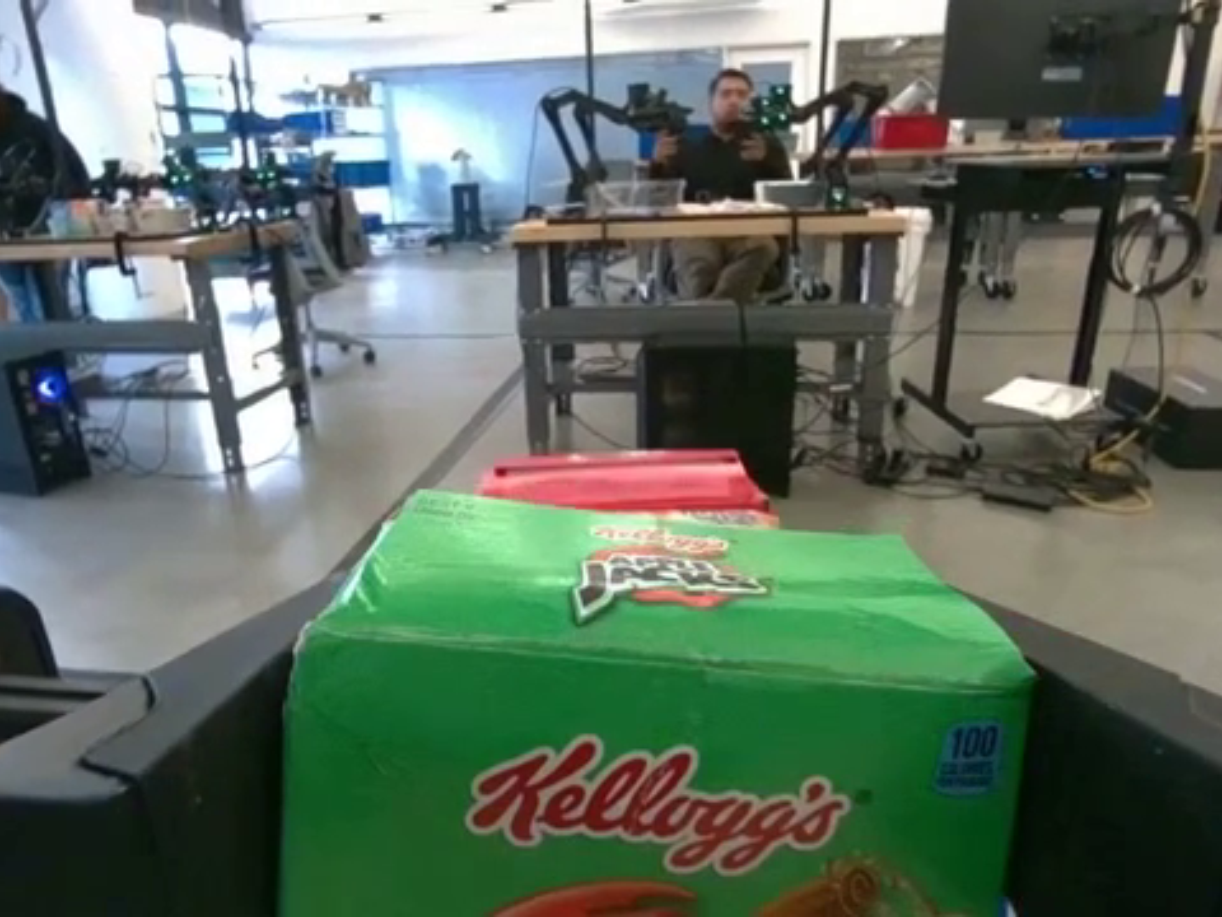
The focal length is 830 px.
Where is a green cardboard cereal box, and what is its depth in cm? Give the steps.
Position in the image: (660, 727)
Edge pixels: (286, 703), (1027, 703)
Span in the image = 1027 - 286 = 741 px
Physical span ≈ 7.0 cm
Distance = focal length * physical span / span in the image = 830 * 7.0 / 741 = 7.8 cm
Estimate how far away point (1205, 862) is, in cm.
6.2
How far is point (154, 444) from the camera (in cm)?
333.4
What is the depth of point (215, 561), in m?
2.395
